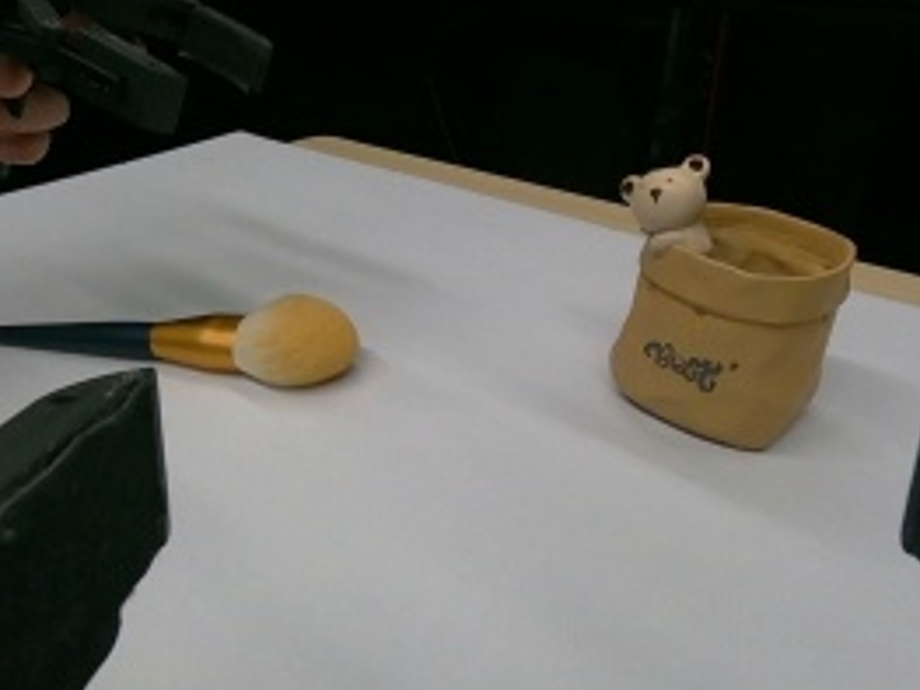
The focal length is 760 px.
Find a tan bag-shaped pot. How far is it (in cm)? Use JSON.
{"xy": [722, 341], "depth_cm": 28.2}
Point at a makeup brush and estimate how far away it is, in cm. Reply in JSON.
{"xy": [292, 345], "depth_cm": 32.9}
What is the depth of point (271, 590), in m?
0.242
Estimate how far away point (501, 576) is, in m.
0.246
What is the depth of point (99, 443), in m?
0.074
